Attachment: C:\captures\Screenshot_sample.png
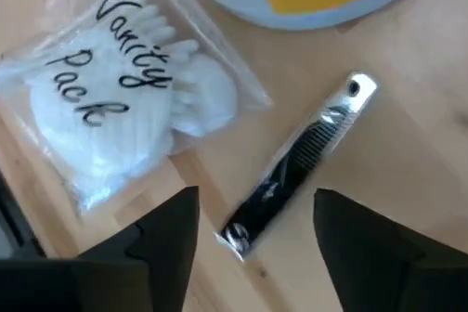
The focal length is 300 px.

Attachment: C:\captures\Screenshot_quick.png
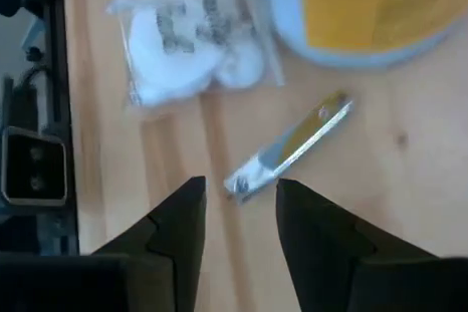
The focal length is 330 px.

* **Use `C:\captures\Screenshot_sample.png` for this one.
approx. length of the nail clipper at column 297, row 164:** 3.4 inches.
